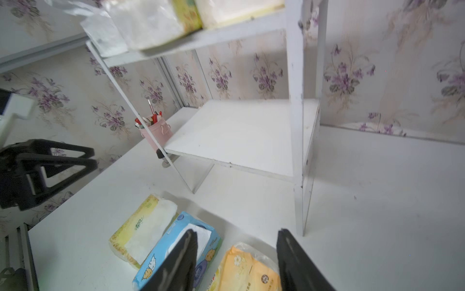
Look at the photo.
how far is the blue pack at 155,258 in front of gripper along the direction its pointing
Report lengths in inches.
4.6 inches.
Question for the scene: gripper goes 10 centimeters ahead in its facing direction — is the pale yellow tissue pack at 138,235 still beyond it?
Yep.
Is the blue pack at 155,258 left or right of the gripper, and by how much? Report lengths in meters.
Left: 0.146 meters.
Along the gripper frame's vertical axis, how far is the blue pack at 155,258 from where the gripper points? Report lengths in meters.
Down: 0.221 meters.
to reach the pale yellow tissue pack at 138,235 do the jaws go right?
Nope.
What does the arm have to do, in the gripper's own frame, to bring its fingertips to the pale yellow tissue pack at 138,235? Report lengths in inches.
Left: 8.4 inches; down: 9.3 inches; forward: 6.7 inches.
